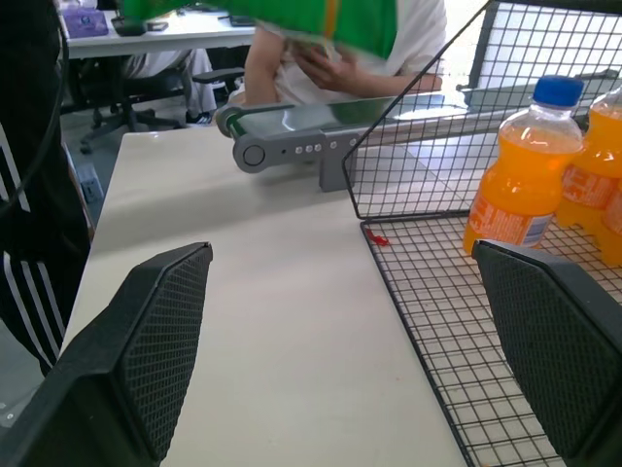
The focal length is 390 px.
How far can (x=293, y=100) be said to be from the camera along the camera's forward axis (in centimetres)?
89.1

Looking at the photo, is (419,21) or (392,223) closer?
(392,223)

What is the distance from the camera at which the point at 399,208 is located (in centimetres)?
40.3

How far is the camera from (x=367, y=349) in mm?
261

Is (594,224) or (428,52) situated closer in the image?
(594,224)

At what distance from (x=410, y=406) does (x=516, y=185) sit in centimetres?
17.7

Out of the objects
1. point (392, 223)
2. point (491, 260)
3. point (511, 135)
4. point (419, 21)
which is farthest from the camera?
point (419, 21)

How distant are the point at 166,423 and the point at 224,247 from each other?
0.29 metres

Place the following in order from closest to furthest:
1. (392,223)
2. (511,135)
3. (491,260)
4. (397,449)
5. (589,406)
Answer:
(589,406) < (491,260) < (397,449) < (511,135) < (392,223)

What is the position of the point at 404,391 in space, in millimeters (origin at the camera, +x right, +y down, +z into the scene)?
(60, 98, 236)

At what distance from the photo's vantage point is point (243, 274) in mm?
322

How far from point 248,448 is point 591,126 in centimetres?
38.7

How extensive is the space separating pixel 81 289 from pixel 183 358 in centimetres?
28.7

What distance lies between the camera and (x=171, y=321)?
0.239ft

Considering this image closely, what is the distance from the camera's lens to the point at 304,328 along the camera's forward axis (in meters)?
0.28

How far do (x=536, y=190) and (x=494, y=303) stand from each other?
0.23 m

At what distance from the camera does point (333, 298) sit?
0.30 m

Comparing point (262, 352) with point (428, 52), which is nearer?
point (262, 352)

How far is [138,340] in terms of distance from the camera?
2.41 inches

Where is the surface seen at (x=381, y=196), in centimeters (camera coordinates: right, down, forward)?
(8.0, -4.1, 42.2)

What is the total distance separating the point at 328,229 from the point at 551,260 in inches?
11.85

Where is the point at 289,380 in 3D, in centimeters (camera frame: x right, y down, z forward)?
(-1.2, 9.3, 24.2)

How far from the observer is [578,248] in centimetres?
34.8
